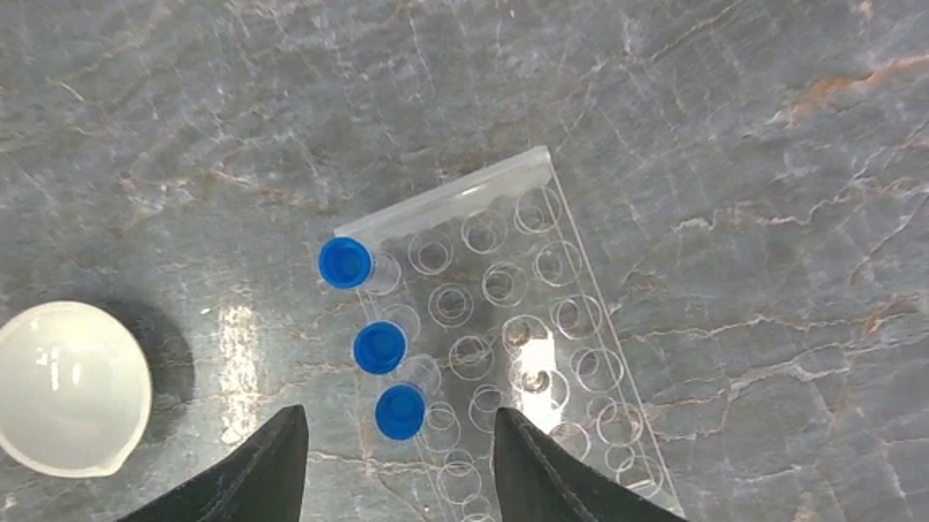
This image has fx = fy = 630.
Operator: If I push the small white round dish near (65, 390) from its left side, will it move away from the centre or toward the centre of the photo?
Robot: Toward the centre.
Operator: If you faced the camera, which of your ears, right or left, would be farther from the small white round dish near (65, 390)?
Robot: Left.
